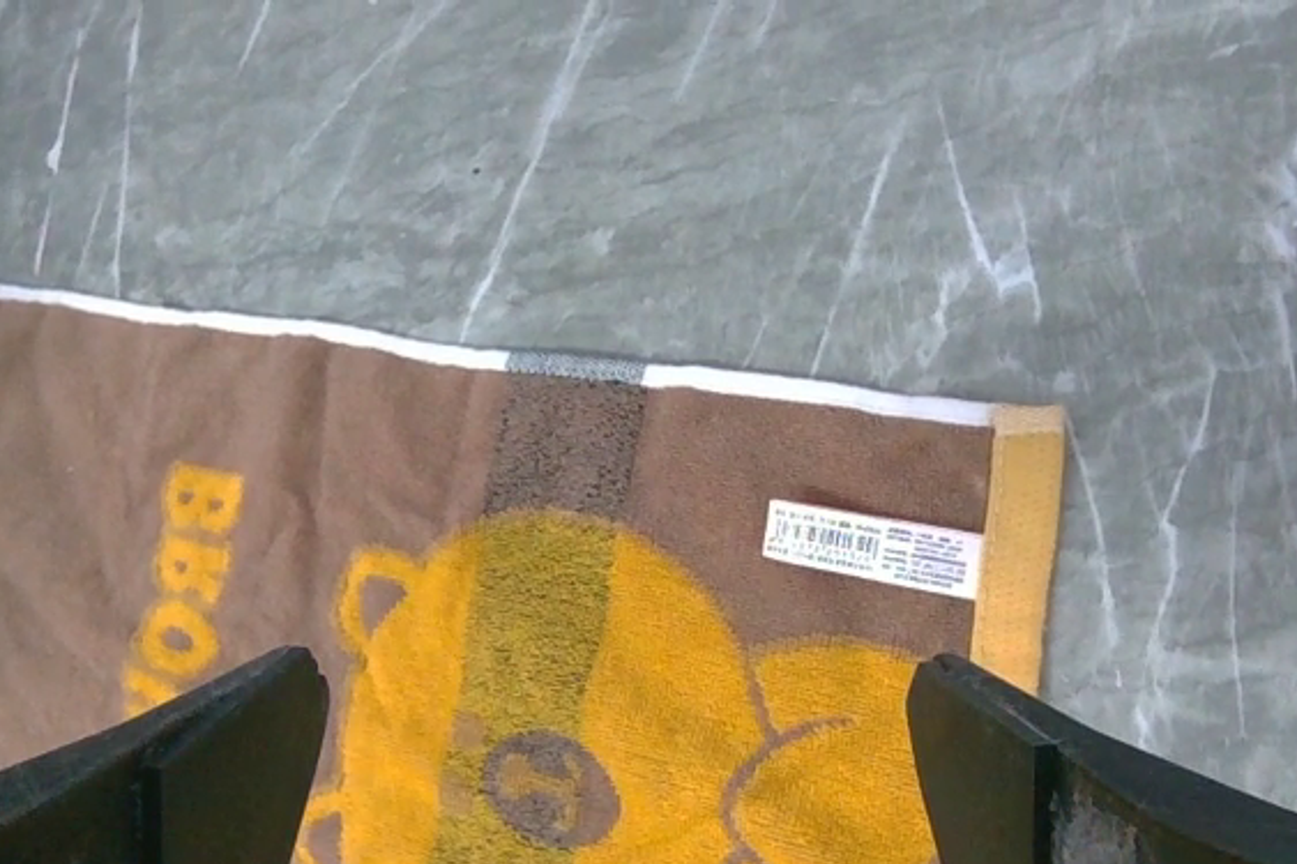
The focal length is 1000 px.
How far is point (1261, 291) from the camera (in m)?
0.226
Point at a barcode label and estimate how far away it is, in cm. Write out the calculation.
Pixel: (890, 551)
Opposite edges: (767, 526), (977, 567)
Size in the image = sqrt((977 - 767)^2 + (567 - 526)^2) = 214 px
True size ≈ 5.5 cm
Distance from the camera = focal length * true size / size in the image = 1000 * 5.5 / 214 = 25.7 cm
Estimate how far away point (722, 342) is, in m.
0.281
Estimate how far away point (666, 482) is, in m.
0.284
